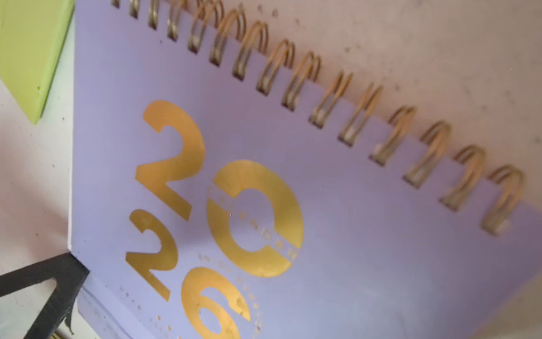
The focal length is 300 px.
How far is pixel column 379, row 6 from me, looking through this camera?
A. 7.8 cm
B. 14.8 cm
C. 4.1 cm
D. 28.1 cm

A

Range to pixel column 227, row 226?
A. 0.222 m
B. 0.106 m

B

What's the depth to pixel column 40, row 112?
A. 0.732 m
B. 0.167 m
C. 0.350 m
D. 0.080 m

B

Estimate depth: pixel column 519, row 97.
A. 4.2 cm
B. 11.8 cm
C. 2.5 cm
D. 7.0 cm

D

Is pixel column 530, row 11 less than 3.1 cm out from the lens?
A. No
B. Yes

A

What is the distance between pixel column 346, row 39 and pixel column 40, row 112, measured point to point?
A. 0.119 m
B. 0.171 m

B

